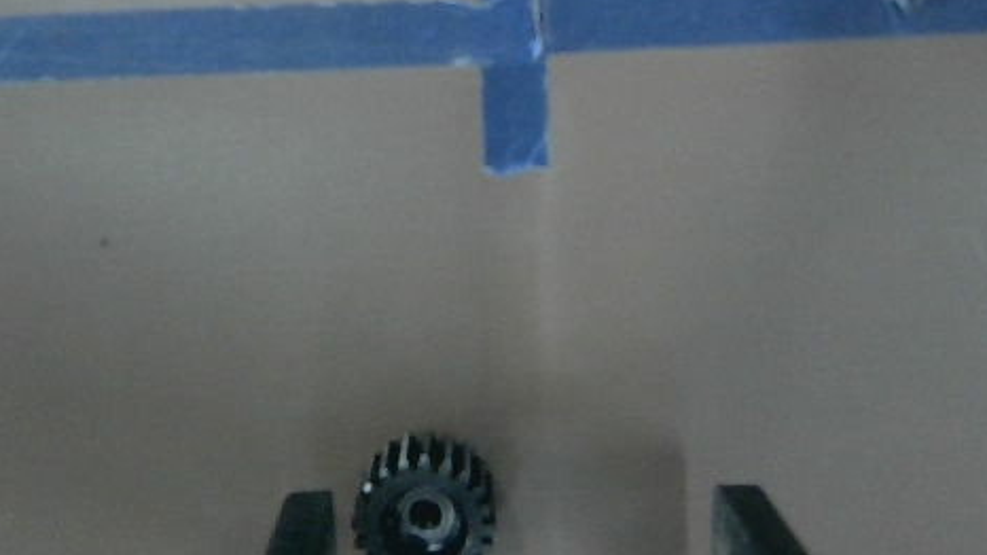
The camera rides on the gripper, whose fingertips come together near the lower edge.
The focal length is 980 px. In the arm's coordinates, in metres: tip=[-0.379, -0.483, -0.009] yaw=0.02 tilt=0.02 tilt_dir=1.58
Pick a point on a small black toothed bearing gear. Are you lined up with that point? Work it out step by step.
Small black toothed bearing gear: pixel (422, 515)
Spot straight below the gripper: (520, 538)
Offset right in the image ~ -0.016 m
Offset up in the image ~ 0.007 m
Image right, in the arm's axes = (cos(yaw), sin(yaw)) = (cos(0.02), sin(0.02)) = (1.000, 0.020)
Image up, in the arm's axes = (-sin(yaw), cos(yaw)) = (-0.020, 1.000)
Move = offset right * image right + offset up * image up = -0.016 * (1.000, 0.020) + 0.007 * (-0.020, 1.000) = (-0.016, 0.007) m
Goal = tip + move = (-0.379, -0.483) + (-0.016, 0.007) = (-0.395, -0.476) m
Length of the move = sqrt((-0.016)**2 + 0.007**2) = 0.017 m
Lined up (within 0.02 m)? 0.017 < 0.02, so yes
